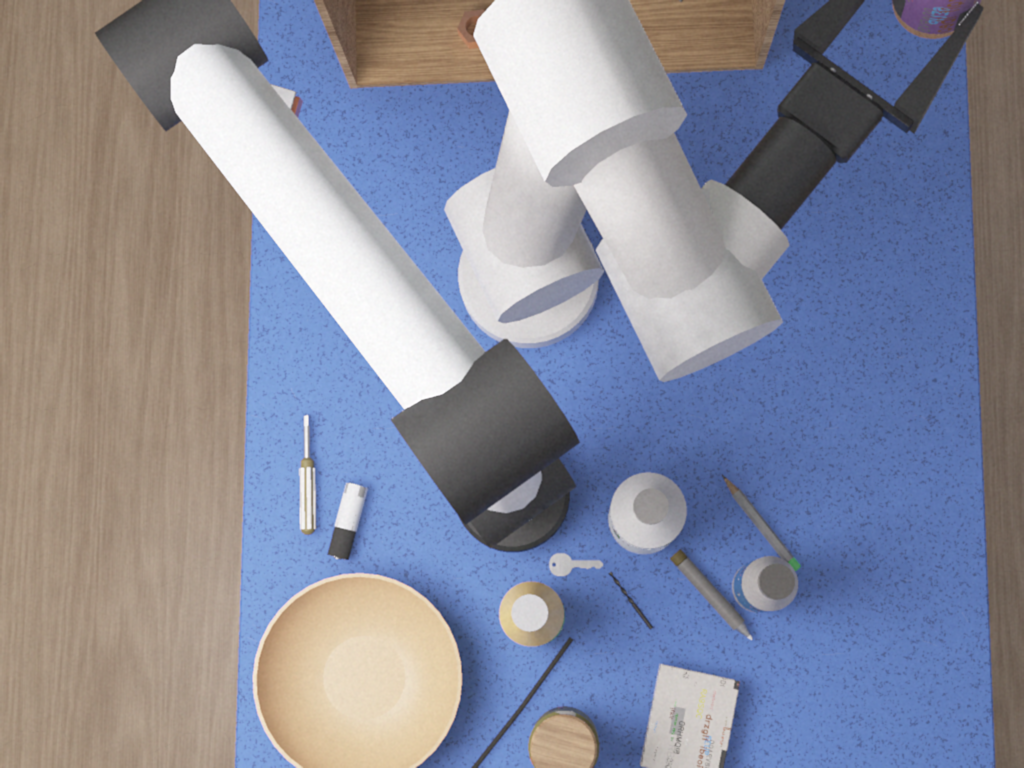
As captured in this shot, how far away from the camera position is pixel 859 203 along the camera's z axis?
1540 mm

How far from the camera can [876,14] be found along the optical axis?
1.569m

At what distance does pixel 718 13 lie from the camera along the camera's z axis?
61.70 inches

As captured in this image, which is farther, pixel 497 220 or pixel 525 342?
pixel 525 342

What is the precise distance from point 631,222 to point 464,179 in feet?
1.630

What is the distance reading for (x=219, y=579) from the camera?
7.007 ft

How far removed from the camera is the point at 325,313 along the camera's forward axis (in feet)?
5.065

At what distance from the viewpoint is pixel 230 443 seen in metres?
2.164

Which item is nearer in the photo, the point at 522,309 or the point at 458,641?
the point at 522,309

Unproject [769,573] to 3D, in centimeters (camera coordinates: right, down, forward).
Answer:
(21.6, 15.9, 134.1)

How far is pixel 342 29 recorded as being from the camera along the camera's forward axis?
147.9 centimetres

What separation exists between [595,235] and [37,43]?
43.21 inches

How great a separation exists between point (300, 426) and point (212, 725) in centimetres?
73.5

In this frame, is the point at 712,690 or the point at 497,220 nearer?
the point at 497,220

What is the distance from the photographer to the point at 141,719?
2111 millimetres

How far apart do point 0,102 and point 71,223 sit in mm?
208

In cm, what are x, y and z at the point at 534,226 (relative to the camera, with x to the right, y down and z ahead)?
(1.7, -12.1, 122.5)
